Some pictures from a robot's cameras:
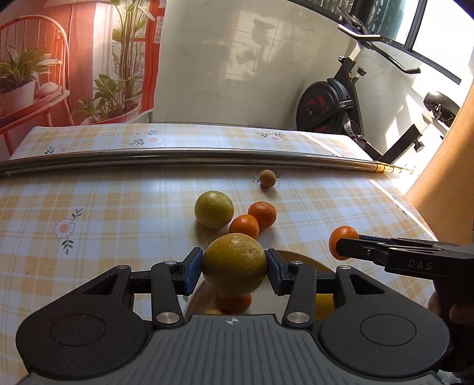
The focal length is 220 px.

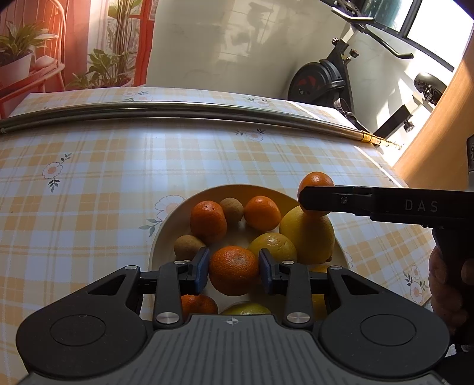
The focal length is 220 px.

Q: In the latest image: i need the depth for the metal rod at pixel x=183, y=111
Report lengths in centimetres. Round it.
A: ~33 cm.
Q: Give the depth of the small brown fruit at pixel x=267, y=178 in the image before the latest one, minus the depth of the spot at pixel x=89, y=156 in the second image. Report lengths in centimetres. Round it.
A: 10 cm.
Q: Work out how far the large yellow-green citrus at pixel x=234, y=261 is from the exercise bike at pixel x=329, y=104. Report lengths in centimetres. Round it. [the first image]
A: ~129 cm.
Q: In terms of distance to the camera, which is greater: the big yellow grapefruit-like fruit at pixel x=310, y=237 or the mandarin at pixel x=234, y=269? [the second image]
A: The big yellow grapefruit-like fruit.
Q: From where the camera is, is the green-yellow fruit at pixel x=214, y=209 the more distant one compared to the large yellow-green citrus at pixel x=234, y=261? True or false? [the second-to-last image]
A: True.
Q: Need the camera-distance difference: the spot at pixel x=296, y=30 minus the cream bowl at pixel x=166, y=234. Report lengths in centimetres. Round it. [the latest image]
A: ~94 cm.
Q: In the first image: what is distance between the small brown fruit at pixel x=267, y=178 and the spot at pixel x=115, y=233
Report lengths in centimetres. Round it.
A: ~23 cm.
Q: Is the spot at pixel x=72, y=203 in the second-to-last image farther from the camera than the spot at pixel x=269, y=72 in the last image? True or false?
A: False.
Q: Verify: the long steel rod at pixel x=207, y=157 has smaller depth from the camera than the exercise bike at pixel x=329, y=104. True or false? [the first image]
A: True.
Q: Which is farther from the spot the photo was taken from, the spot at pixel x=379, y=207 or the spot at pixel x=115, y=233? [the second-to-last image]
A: The spot at pixel x=379, y=207.
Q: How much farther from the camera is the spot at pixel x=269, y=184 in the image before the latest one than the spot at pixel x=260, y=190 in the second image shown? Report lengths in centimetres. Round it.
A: 10 cm.
